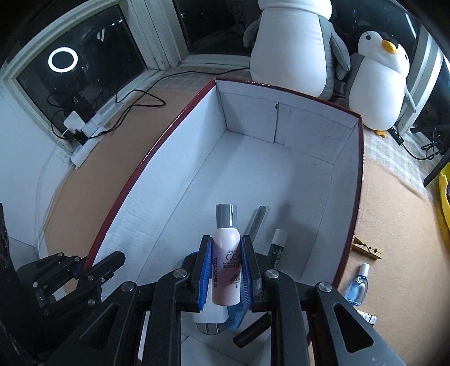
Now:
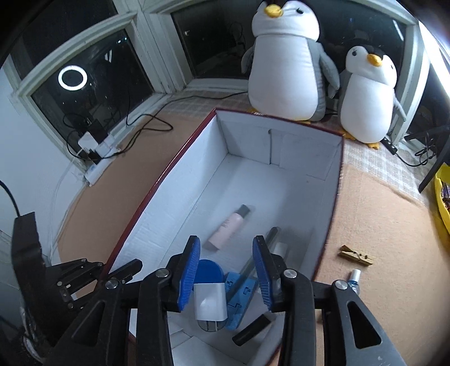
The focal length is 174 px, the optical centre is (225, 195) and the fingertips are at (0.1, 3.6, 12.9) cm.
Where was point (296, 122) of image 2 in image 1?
[307, 96]
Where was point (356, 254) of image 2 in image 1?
[366, 247]
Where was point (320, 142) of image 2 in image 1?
[332, 121]
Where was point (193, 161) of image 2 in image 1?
[187, 137]
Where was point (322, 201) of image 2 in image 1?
[331, 186]
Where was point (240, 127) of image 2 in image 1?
[243, 100]
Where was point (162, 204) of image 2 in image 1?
[150, 187]
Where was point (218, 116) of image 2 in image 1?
[217, 86]
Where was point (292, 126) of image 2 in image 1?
[303, 101]
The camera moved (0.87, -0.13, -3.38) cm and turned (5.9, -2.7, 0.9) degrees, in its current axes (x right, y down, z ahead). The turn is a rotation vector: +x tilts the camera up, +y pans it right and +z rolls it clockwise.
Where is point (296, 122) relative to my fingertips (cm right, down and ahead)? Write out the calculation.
Same point in image 1: (307, 96)
Lens distortion: too large to triangulate
Depth ≈ 19.6 cm
Right of the camera ≈ 9.0 cm
Down from the camera ≈ -9.5 cm
From the fingertips = (right, down, depth) − fingertips = (9.0, -9.5, 19.6) − (0.1, 3.6, 12.9) = (8.9, -13.1, 6.7) cm
If I closed now, would that point be between the fingertips? no
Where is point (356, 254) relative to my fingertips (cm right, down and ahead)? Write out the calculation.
Same point in image 1: (366, 247)
Lens distortion: too large to triangulate
Depth ≈ 17.9 cm
Right of the camera ≈ 18.0 cm
Down from the camera ≈ 8.1 cm
From the fingertips = (right, down, depth) − fingertips = (18.0, 8.1, 17.9) − (0.1, 3.6, 12.9) = (17.9, 4.5, 5.0) cm
If I closed now, would that point be between the fingertips? no
